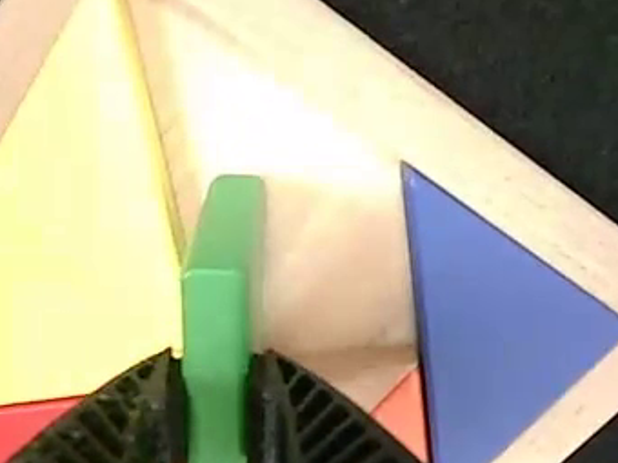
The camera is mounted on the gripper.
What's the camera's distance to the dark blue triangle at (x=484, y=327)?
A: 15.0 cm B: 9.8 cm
A
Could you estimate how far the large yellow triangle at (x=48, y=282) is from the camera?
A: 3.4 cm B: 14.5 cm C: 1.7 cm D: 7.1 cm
B
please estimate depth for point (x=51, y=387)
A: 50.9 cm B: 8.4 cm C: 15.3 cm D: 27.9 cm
C
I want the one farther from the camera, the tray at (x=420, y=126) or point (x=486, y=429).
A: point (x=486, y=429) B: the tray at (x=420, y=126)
A
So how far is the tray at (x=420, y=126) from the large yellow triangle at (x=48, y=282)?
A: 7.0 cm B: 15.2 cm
A
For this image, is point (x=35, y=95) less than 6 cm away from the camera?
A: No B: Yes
A
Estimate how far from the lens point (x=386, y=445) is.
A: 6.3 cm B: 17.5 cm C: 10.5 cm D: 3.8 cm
C
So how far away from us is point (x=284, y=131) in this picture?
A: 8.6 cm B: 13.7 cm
B
